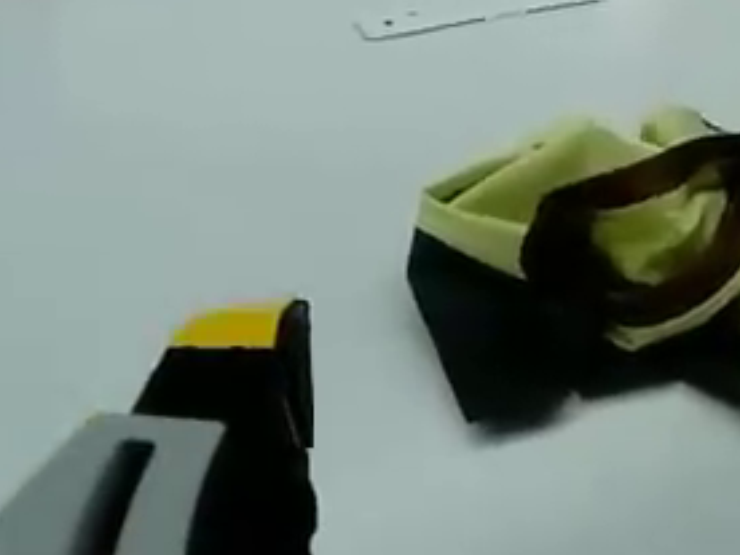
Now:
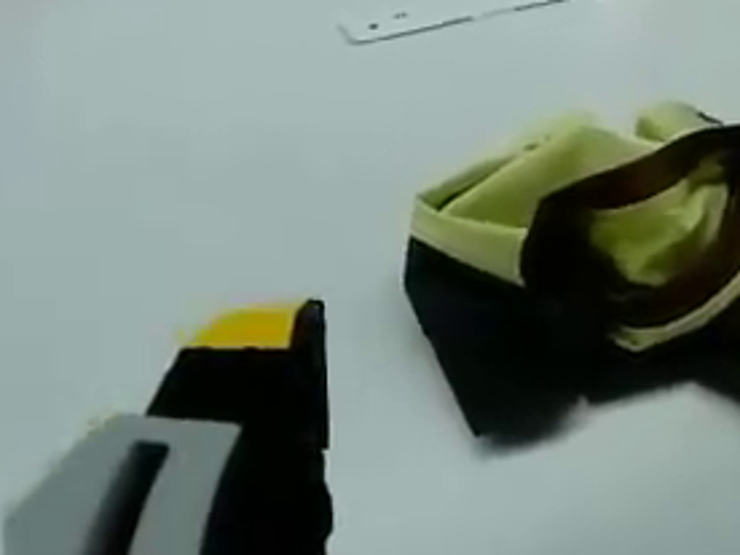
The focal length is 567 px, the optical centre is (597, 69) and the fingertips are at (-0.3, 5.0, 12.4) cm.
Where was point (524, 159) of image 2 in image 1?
[528, 158]
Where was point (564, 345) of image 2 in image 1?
[563, 342]
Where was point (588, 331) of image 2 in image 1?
[586, 329]
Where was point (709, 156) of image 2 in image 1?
[708, 163]
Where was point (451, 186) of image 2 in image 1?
[457, 181]
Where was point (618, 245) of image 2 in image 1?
[617, 244]
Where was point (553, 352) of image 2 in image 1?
[552, 349]
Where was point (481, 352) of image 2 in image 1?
[479, 347]
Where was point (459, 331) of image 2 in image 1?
[459, 323]
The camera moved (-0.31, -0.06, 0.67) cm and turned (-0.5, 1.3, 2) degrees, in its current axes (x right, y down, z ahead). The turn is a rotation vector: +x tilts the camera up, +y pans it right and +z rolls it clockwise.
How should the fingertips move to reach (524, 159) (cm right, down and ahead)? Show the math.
Match in image 1: (528, 158)
Lens distortion: small
With the camera's turn undone = (528, 158) rotated by (0.5, -1.3, -2) degrees = (518, 156)
Disparity in x = 518 − 524 = -6 px, too small to triangulate
Estimated depth ≈ 28.4 cm
Right of the camera = (x − centre x) × depth ÷ focal length = (524 − 597) × 28.4 ÷ 567 = -3.7 cm
Down from the camera = (y − centre y) × depth ÷ focal length = (159 − 69) × 28.4 ÷ 567 = 4.5 cm
From the fingertips = (right, down, depth) − fingertips = (-3.7, 4.5, 28.4) − (-0.3, 5.0, 12.4) = (-3.4, -0.5, 16.0) cm
Between the fingers? no
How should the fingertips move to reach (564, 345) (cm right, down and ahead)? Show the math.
Match in image 1: (563, 342)
Lens distortion: too large to triangulate
Estimated depth ≈ 22.3 cm
Right of the camera ≈ -1.4 cm
Down from the camera ≈ 11.9 cm
From the fingertips = (right, down, depth) − fingertips = (-1.4, 11.9, 22.3) − (-0.3, 5.0, 12.4) = (-1.1, 6.9, 9.9) cm
Between the fingers? no
